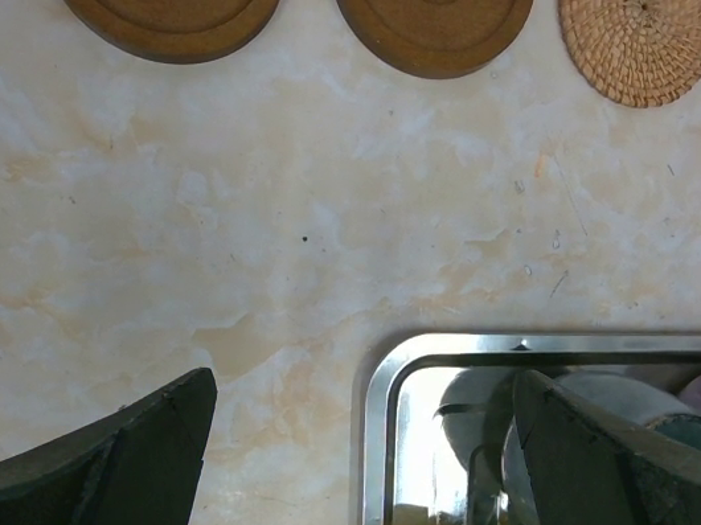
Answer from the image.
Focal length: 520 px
### Fingertips to the wood coaster located at column 429, row 39, what's the distance?
19.9 cm

### Does the woven coaster located at column 643, row 52 lie left or right of the jaws?
Right

### Forward distance along the approach axis, fingertips to the woven coaster located at column 643, row 52?
23.0 cm

